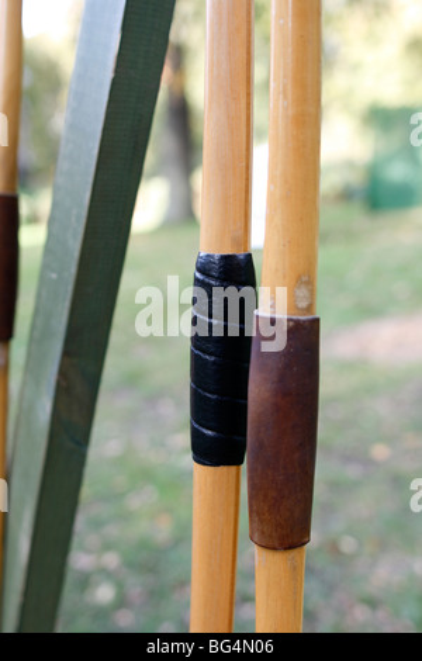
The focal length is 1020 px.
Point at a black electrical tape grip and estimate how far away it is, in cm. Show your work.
Location: (220, 357)
Endpoints: (217, 464), (225, 256)
Size in pixels = sqrt((225 - 217)^2 + (464 - 256)^2) = 208 px
Real size ≈ 10.9 cm
Depth = focal length * real size / size in pixels = 1020 * 10.9 / 208 = 53.5 cm
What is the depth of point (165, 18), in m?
0.590
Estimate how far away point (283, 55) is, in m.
0.487
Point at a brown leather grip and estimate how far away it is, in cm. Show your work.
Location: (284, 436)
Endpoints: (276, 549), (290, 318)
Size in pixels = sqrt((290 - 276)^2 + (549 - 318)^2) = 231 px
Real size ≈ 11.4 cm
Depth = focal length * real size / size in pixels = 1020 * 11.4 / 231 = 50.3 cm
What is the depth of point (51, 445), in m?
0.690
